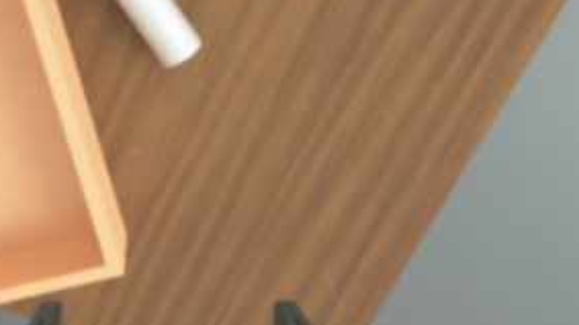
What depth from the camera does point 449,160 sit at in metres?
0.368

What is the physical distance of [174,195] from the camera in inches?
13.91

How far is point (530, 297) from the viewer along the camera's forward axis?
0.402 metres

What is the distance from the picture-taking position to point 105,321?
37.3 cm

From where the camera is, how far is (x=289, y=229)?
0.369 metres

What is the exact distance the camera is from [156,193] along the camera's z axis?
0.352m
